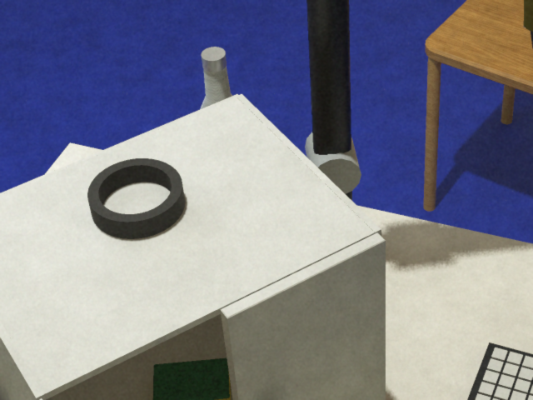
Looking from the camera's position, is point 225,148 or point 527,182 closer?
point 225,148

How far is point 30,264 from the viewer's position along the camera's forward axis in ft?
3.81

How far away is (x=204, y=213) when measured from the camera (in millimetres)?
1201

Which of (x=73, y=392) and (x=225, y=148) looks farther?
(x=73, y=392)

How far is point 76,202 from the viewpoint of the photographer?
1.23 meters

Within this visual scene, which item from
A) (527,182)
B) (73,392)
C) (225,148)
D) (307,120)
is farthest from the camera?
(307,120)

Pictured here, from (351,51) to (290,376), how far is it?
2103 millimetres

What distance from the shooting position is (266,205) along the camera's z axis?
1.20 metres

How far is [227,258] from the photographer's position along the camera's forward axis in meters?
1.15

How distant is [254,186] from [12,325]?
0.29 m

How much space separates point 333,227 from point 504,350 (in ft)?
1.21

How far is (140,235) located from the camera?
46.34 inches

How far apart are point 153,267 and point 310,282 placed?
0.16 m

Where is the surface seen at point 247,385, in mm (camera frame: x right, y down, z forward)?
(-19, 186, 1168)

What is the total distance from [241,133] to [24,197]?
0.812 feet

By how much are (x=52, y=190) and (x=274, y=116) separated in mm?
1799

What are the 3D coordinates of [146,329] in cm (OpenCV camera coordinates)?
(-11.3, 12.1, 108.8)

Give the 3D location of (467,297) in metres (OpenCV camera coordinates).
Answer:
(0.262, 0.127, 1.511)

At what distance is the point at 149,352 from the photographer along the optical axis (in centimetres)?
146.6

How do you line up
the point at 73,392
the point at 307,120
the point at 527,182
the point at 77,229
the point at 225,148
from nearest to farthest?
1. the point at 77,229
2. the point at 225,148
3. the point at 73,392
4. the point at 527,182
5. the point at 307,120

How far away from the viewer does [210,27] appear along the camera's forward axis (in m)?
3.34

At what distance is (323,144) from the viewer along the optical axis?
1.43 metres

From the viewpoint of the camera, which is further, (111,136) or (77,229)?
(111,136)
